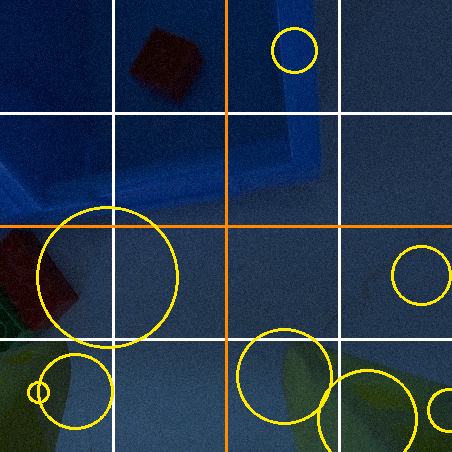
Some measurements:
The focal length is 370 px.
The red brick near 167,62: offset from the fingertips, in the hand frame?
left: 1 centimeter, up: 6 centimeters and forward: 18 centimeters

